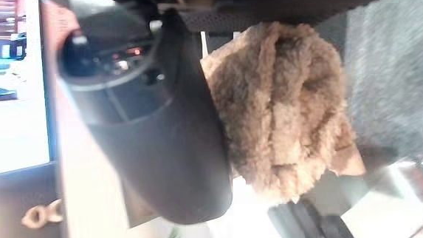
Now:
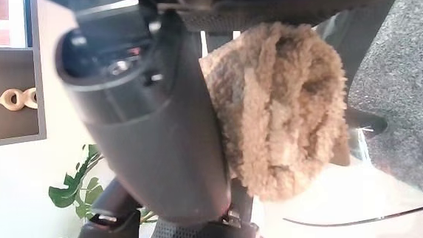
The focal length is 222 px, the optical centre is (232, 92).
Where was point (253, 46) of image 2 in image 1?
moved
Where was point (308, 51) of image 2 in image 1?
moved
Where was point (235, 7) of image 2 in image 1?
on the gripper
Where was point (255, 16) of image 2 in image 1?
on the gripper
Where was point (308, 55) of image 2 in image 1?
moved
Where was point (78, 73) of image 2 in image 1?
on the gripper
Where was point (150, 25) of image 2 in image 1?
on the gripper
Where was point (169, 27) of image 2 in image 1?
on the gripper
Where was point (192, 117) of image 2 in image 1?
on the gripper
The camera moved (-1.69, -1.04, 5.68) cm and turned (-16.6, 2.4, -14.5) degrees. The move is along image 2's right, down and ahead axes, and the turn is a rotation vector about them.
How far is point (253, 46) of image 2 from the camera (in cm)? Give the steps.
In image 1: it moved, so can't triangulate
Depth by eye: about 8.0 cm
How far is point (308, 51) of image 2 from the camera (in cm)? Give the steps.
In image 1: it moved, so can't triangulate
Depth by eye: about 8.1 cm
